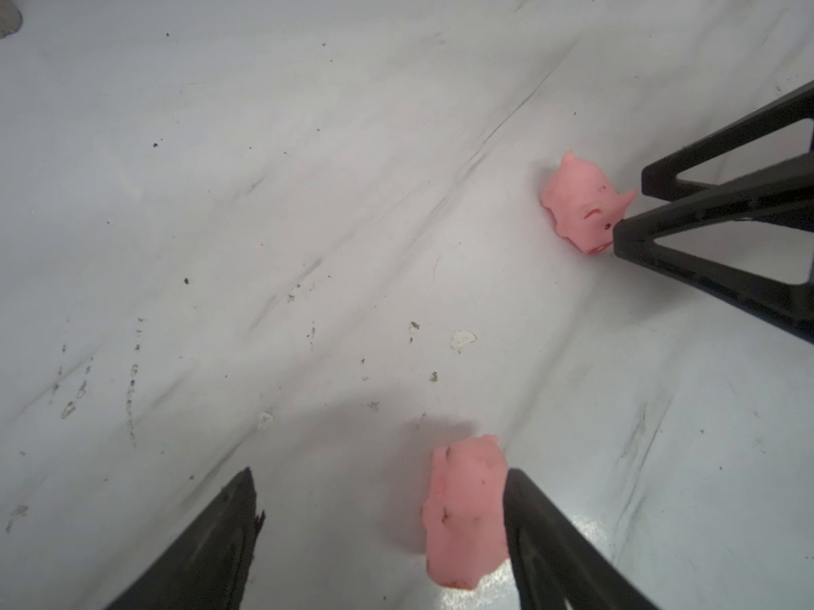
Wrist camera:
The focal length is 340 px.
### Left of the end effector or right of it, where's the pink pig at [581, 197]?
right

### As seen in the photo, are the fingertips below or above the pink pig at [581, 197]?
below

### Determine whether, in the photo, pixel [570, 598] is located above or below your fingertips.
below

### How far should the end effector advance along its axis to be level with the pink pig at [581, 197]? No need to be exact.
11 cm

